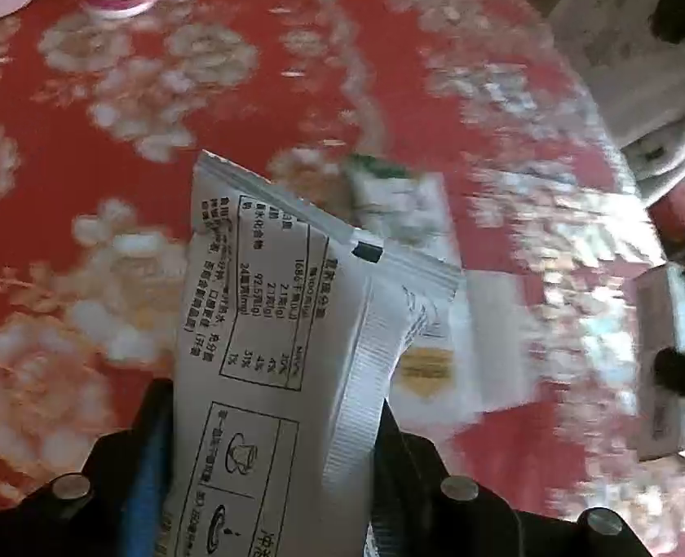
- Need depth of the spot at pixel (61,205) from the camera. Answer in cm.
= 19.4
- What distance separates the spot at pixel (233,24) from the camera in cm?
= 28.7
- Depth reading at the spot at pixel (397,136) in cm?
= 29.1
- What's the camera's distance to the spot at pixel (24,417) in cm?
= 15.4
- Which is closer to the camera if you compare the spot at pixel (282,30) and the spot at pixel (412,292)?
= spot at pixel (412,292)
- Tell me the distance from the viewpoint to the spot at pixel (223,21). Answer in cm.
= 28.5
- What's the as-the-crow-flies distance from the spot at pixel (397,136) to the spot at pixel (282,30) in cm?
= 10.5
